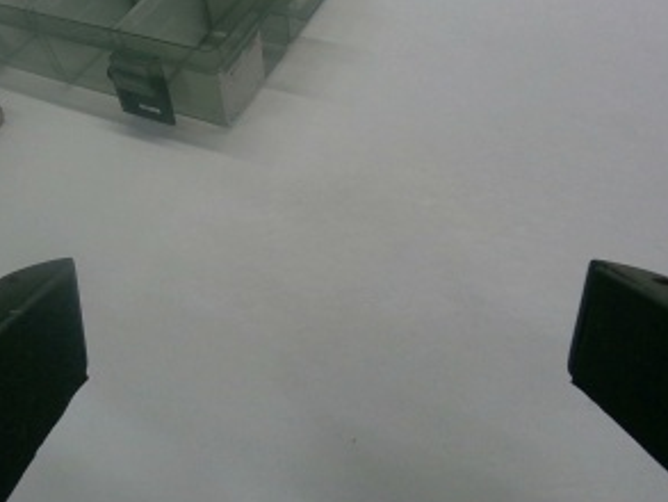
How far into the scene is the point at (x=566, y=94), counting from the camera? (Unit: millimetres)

240mm

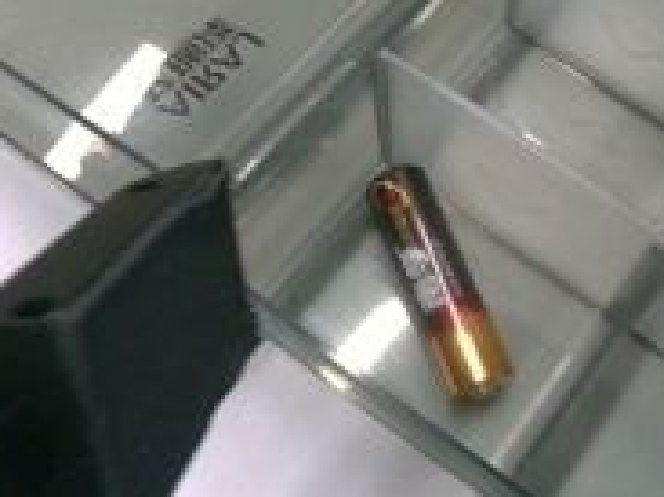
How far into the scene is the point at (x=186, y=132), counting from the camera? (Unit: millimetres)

171mm

